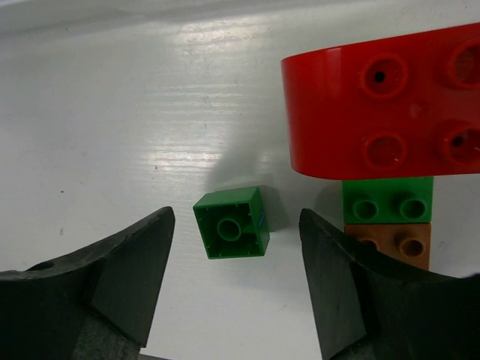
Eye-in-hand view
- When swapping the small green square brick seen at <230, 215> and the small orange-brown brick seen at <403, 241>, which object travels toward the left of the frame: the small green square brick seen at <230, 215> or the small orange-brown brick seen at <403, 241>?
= the small orange-brown brick
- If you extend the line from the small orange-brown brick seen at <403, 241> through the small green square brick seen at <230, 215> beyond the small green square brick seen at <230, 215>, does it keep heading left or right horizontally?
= left
